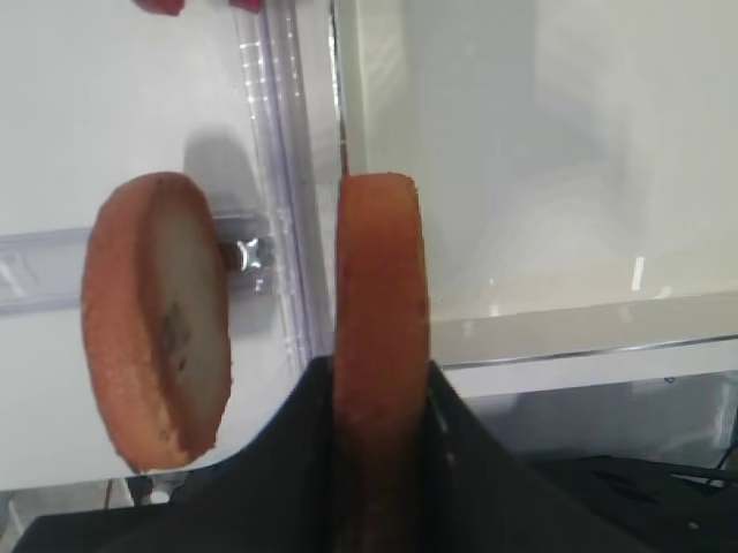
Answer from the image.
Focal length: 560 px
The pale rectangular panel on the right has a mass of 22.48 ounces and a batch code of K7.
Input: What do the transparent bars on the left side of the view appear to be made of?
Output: Clear plastic
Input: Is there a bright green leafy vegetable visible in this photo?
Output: No, there is not.
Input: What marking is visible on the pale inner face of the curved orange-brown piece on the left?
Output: A dark smudge
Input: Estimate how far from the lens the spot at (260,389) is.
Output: roughly 0.273 m
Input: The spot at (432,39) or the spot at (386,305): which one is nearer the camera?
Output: the spot at (386,305)
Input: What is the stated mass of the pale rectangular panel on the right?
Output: 22.48 ounces
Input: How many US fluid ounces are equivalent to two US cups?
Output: Two US cups are equivalent to 16 US fluid ounces.
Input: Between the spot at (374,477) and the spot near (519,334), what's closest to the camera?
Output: the spot at (374,477)
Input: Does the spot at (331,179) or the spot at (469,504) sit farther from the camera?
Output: the spot at (331,179)
